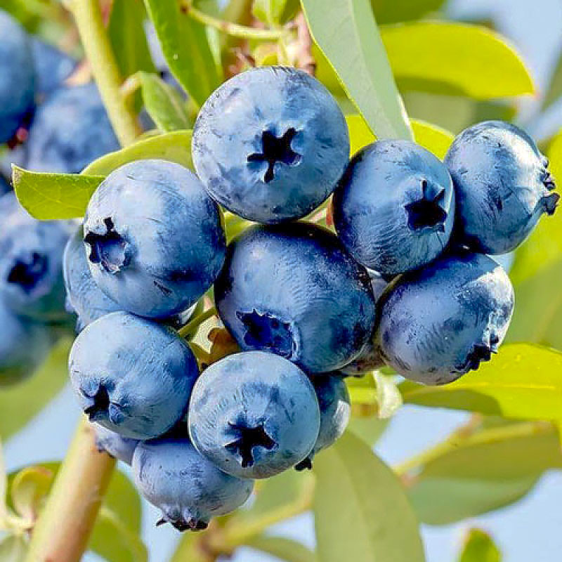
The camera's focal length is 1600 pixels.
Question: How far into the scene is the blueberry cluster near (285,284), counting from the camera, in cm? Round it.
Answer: Roughly 16 centimeters.

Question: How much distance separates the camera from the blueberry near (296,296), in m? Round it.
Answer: Roughly 0.16 meters.

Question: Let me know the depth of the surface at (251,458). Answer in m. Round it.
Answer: Roughly 0.15 meters.

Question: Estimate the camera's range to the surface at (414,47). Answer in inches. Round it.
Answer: Roughly 9 inches.

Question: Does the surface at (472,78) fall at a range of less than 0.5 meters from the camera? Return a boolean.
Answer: True

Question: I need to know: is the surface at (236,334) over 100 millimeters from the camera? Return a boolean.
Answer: True

